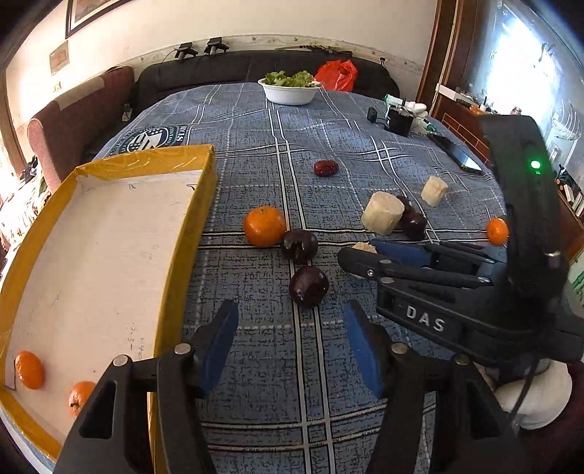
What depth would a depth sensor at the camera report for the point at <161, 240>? 0.18 m.
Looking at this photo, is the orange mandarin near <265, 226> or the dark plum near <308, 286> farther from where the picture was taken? The orange mandarin.
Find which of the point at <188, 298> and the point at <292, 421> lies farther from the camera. The point at <188, 298>.
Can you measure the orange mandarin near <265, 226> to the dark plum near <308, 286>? 0.06 m.
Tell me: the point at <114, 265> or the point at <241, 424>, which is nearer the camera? The point at <241, 424>.
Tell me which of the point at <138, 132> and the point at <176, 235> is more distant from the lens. The point at <138, 132>.
